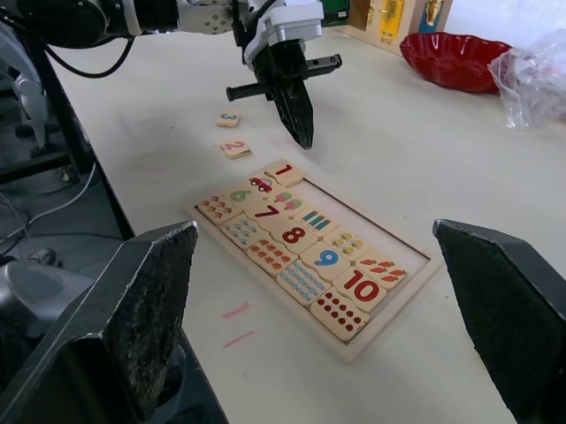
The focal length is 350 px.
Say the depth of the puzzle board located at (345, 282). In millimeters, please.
268 millimeters
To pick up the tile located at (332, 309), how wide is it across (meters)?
0.036 meters
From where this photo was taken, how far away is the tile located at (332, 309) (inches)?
9.8 inches
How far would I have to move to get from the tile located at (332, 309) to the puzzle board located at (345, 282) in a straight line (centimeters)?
2.7 centimeters
